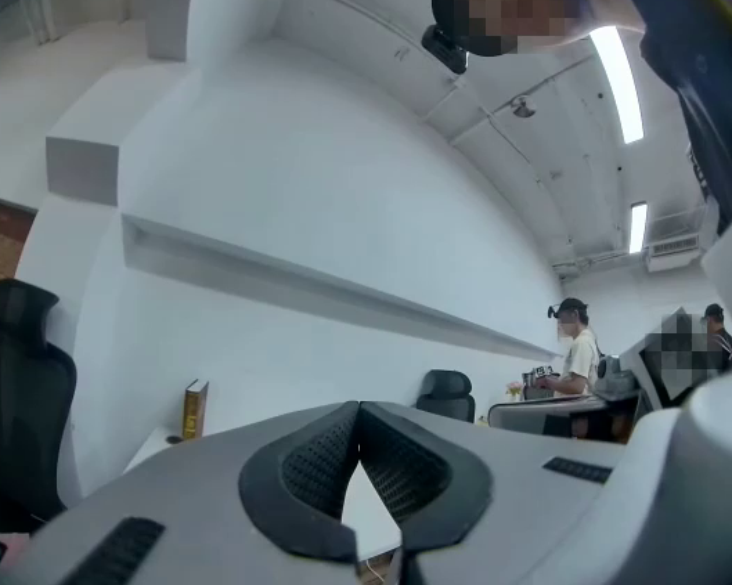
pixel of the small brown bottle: Small brown bottle not visible.
depth reading for the white wall at pixel column 328, row 195: 859mm.
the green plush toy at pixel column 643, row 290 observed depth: No green plush toy visible.
